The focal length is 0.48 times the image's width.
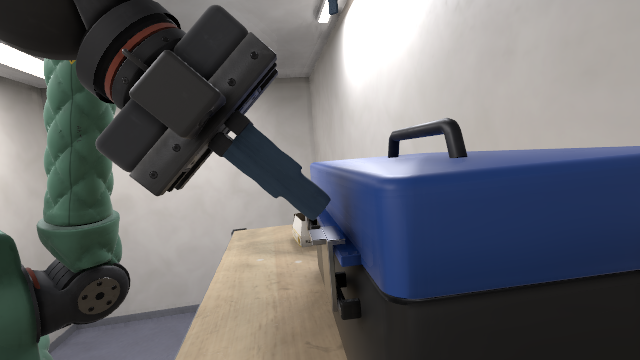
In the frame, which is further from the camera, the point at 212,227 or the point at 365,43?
the point at 212,227

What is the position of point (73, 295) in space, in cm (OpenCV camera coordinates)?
(-47.6, 22.3, 60.7)

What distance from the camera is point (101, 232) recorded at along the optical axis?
2.043 ft

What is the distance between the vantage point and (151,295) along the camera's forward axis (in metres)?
3.552

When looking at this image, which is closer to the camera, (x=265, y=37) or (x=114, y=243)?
(x=114, y=243)

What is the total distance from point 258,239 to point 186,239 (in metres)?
3.177

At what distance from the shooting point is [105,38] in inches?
6.52

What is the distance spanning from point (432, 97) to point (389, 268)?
3.361ft

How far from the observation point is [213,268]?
11.956 feet

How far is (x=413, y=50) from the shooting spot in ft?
3.776

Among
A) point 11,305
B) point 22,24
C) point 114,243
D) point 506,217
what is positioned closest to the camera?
point 506,217

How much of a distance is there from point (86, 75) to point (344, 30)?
6.810 ft

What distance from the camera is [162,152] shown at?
0.604 ft

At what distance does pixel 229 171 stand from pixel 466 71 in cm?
309.6

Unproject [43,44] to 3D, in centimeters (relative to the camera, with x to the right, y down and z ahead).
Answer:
(-16.0, -7.8, 18.2)

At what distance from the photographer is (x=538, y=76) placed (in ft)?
2.113

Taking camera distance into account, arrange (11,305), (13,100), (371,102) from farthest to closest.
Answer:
(13,100)
(371,102)
(11,305)

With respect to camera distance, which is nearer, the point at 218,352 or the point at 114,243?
the point at 218,352

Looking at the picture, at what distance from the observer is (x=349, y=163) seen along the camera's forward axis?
332 millimetres

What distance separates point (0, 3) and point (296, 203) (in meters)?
0.186

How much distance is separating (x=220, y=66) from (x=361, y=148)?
5.722ft

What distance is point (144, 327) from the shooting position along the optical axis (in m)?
3.368

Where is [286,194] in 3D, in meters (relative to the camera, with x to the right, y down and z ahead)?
(-0.022, 0.010, 0.207)
